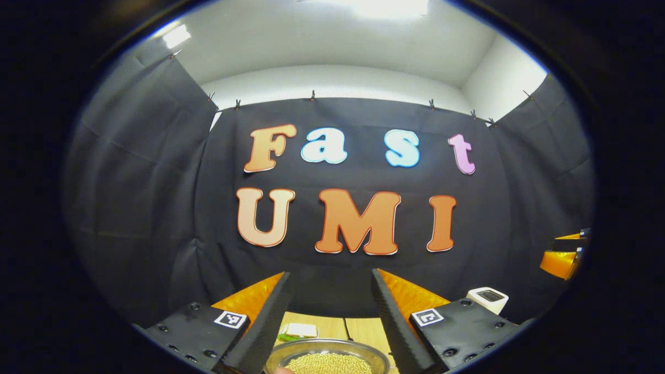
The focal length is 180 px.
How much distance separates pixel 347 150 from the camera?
0.846 metres

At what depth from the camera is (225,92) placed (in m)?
1.619

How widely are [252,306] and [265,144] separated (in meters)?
0.957

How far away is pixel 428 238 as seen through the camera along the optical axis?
2.266ft

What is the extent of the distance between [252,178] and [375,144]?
0.656m

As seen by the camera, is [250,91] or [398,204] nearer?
[398,204]

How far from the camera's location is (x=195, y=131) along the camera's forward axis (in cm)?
77.3

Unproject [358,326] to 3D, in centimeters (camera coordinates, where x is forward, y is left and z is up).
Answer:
(50.5, -11.7, -64.7)

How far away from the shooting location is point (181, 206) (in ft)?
2.114

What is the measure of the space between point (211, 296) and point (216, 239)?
1.303 ft

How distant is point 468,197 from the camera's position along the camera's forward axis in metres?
0.724

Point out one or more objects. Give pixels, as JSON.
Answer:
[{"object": "pot", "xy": [327, 362]}]

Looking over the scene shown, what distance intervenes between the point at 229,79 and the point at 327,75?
1333mm

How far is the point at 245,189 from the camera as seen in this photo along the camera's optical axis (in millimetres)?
825

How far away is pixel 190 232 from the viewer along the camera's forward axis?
0.663 meters

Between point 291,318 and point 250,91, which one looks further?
point 250,91

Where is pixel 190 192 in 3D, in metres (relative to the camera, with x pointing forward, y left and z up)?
(0.719, 0.757, -0.026)

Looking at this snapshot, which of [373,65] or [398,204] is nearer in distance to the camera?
[398,204]
